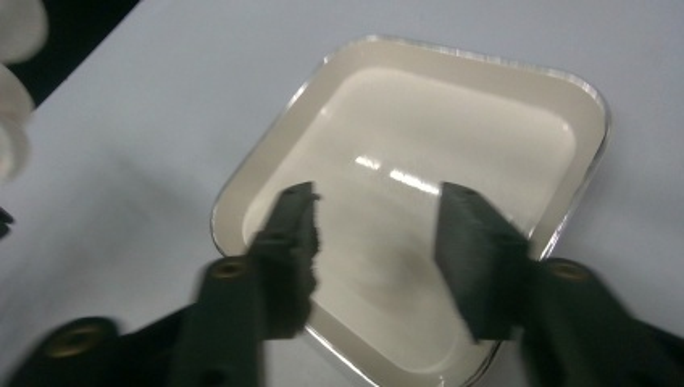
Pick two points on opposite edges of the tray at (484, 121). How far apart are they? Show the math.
Physical size ≈ 15.7 cm
Opposite edges: (318, 345), (476, 55)
Size in the image = sqrt((476 - 318)^2 + (345 - 55)^2) = 330 px
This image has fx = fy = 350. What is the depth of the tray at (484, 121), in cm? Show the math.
Depth = focal length * physical size / size in the image = 350 * 15.7 / 330 = 16.7 cm
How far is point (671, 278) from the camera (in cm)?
12.3
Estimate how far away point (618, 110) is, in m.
0.155
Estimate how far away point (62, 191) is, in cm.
28.5
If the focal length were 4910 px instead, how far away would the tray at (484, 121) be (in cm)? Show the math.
Depth = focal length * physical size / size in the image = 4910 * 15.7 / 330 = 233.6 cm
